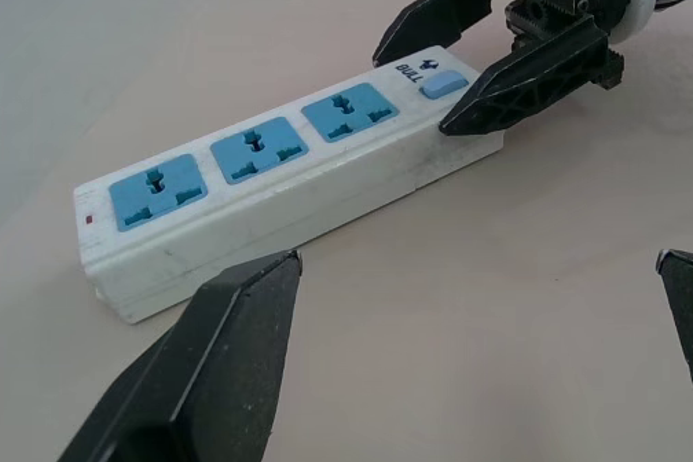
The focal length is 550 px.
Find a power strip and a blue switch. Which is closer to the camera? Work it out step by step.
Power strip: at (277, 179), depth ≈ 20.7 cm
Blue switch: at (444, 83), depth ≈ 23.5 cm
Depths: 20.7 < 23.5
Closer to the camera: power strip
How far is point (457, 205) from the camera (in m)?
0.243
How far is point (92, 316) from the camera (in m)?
0.219
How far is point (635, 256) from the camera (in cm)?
21.1
